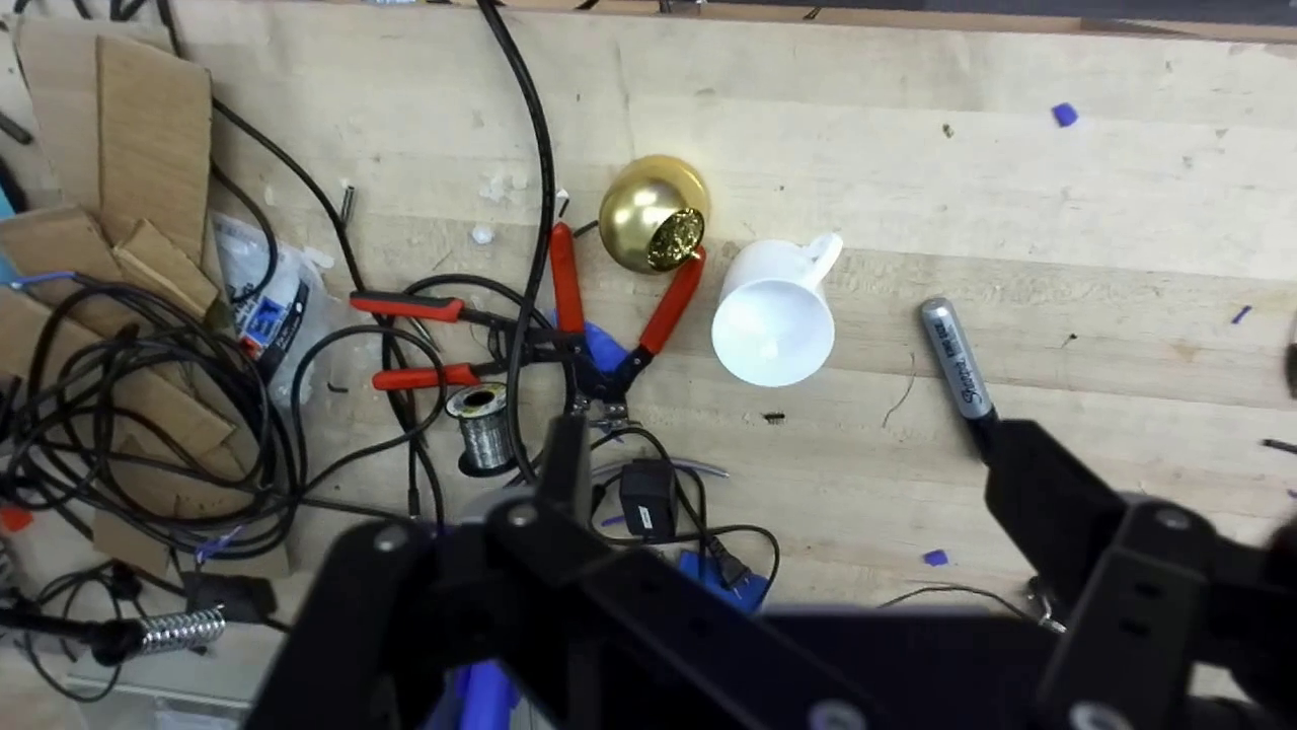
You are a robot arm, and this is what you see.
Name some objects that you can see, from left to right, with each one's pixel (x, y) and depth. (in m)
1. brown cardboard piece: [57, 57], 0.488 m
2. brown cardboard piece: [62, 238], 0.527 m
3. black cable: [69, 434], 0.574 m
4. brown cardboard piece: [148, 260], 0.537 m
5. brown cardboard piece: [155, 105], 0.492 m
6. metal spring: [171, 632], 0.740 m
7. brown cardboard piece: [198, 429], 0.598 m
8. red handled pliers: [446, 309], 0.536 m
9. solder wire spool: [480, 413], 0.544 m
10. red handled pliers: [593, 383], 0.563 m
11. black power adapter: [649, 498], 0.557 m
12. gold metallic cup: [654, 213], 0.441 m
13. white mug: [773, 325], 0.447 m
14. gray marker: [948, 341], 0.499 m

